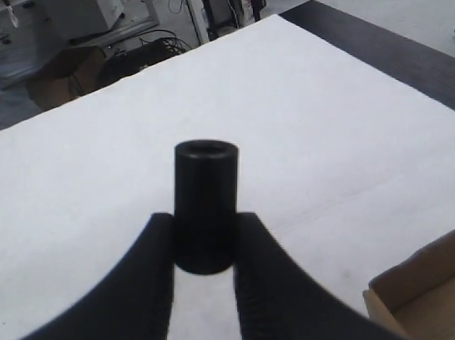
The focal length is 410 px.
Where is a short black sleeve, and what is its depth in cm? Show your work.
Position in the image: (205, 191)
Endpoints: (204, 274), (206, 140)
Size in the image = √((206 - 204)² + (274 - 140)²) = 134 px
Real size ≈ 3.6 cm
Distance from the camera = focal length · real size / size in the image = 410 · 3.6 / 134 = 11.0 cm
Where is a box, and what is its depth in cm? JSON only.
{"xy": [429, 291], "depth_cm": 28.0}
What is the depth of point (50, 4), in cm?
302.4
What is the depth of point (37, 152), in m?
0.56
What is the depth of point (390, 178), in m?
0.36
